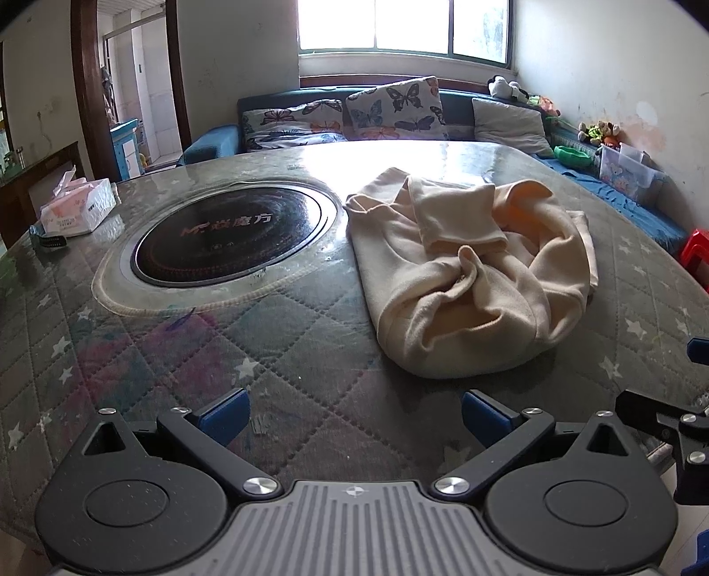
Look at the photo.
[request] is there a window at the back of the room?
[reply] Yes, there's a window on the back wall.
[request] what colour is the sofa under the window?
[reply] The sofa is blue.
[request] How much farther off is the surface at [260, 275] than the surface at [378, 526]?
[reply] 21.5 centimetres
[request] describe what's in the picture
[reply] A gripper faces a table with a crumpled cloth, a round black panel and a tissue pack on it, with a sofa, cushions and toys in the room behind.
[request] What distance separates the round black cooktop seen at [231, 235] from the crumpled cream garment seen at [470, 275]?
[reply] 25.5 centimetres
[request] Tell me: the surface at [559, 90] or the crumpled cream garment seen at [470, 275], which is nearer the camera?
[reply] the crumpled cream garment seen at [470, 275]
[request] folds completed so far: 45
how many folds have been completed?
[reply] 45 folds have been completed.
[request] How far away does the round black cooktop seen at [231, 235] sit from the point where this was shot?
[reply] 33.4 centimetres
